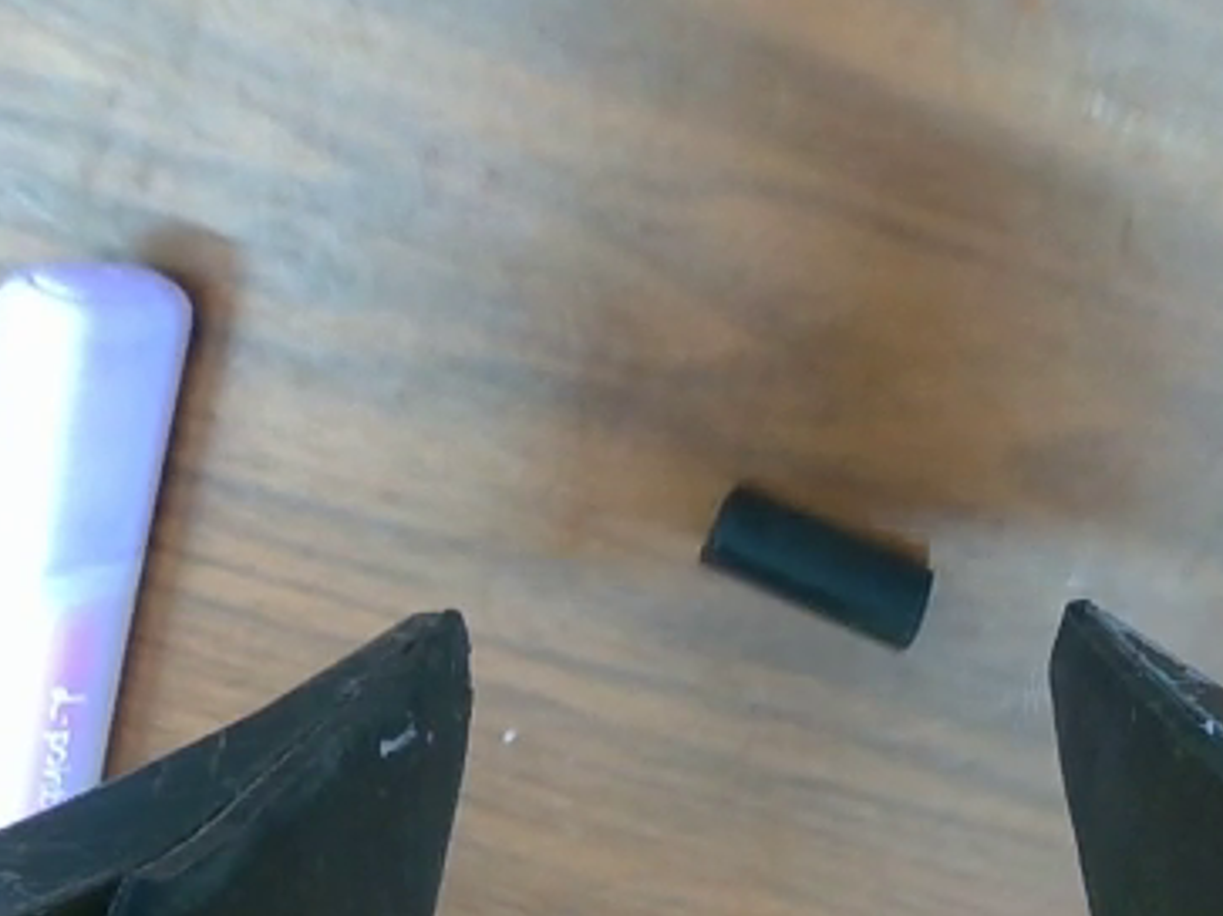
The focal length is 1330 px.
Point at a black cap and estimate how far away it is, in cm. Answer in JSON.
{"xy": [817, 567], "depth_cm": 18.1}
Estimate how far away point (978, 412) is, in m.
0.177
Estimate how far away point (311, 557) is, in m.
0.191
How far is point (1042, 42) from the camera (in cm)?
16.0
